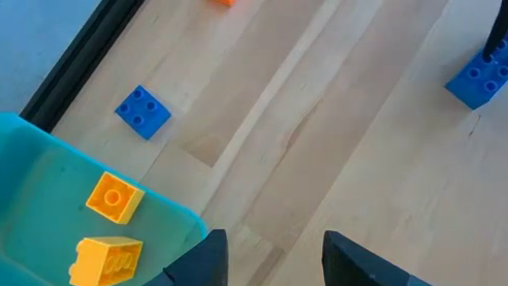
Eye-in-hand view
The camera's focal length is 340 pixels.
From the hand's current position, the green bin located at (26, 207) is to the left.
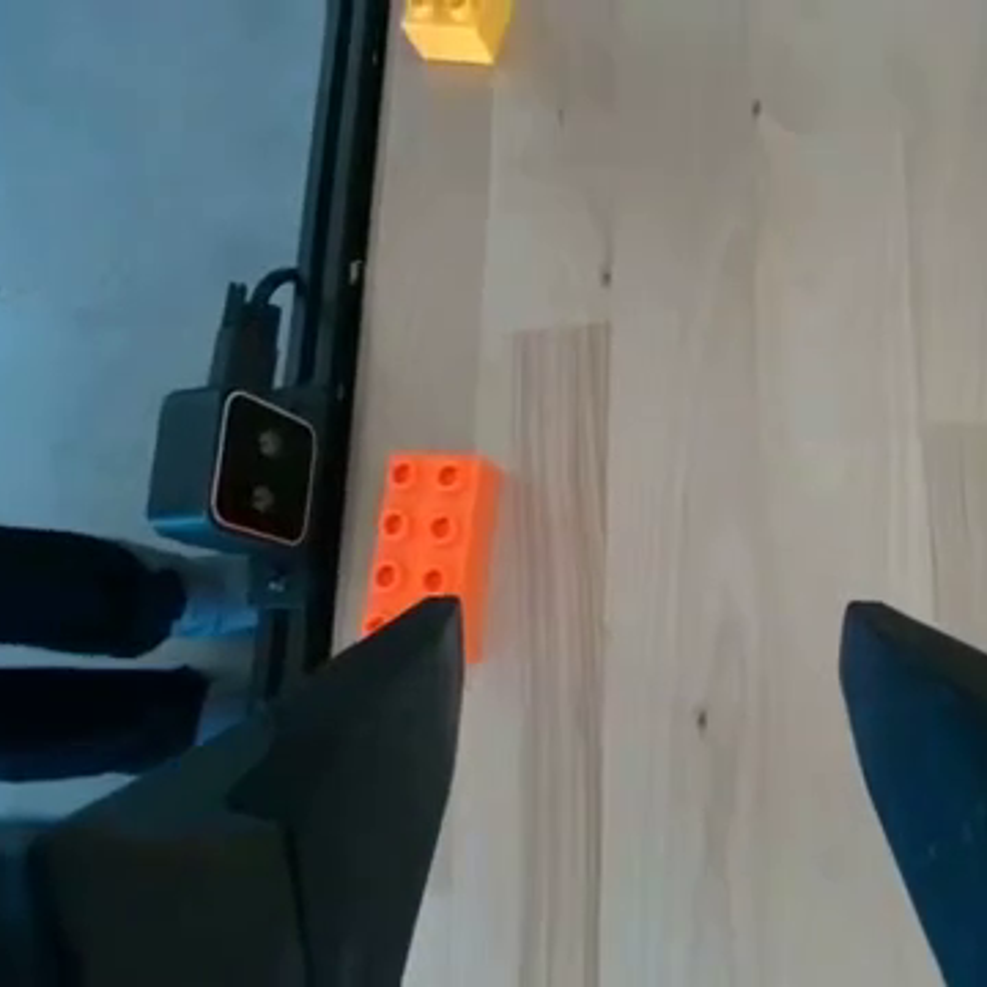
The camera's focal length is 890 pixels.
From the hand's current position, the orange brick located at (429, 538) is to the left.
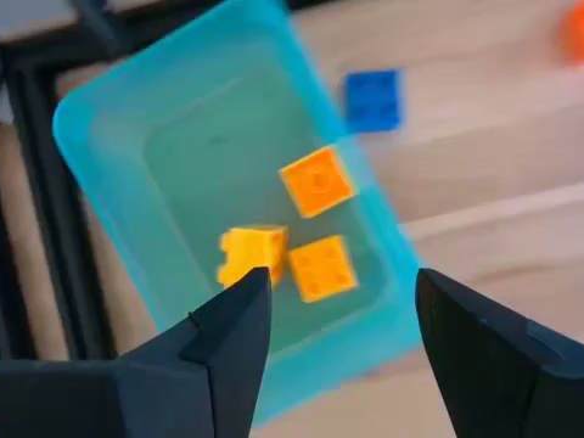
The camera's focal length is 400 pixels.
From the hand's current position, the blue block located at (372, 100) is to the right.
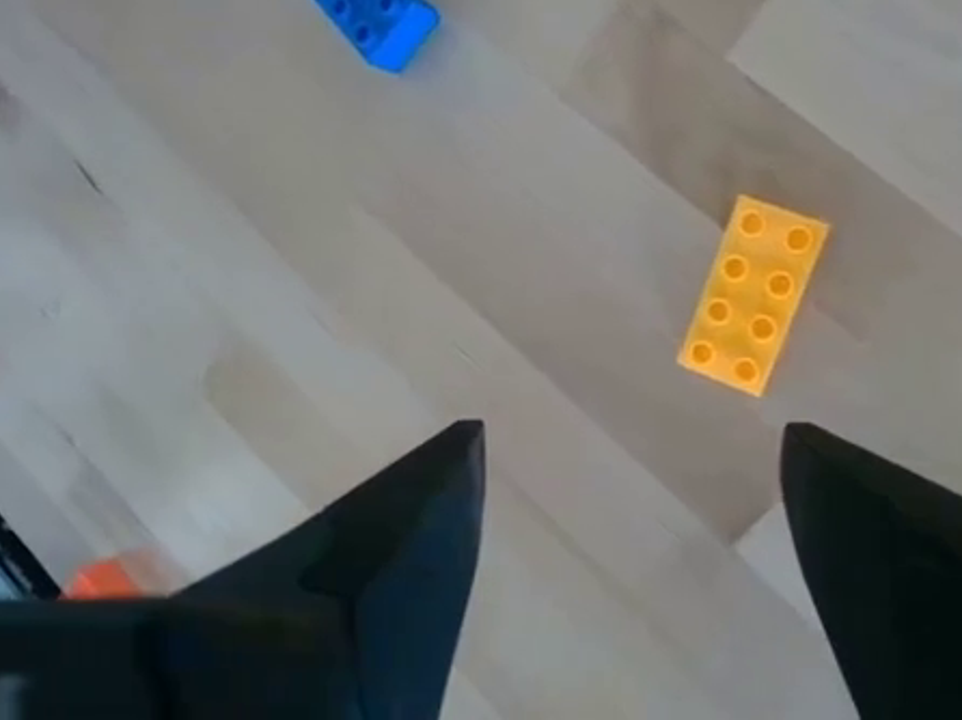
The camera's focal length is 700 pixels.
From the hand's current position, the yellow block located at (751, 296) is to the right.
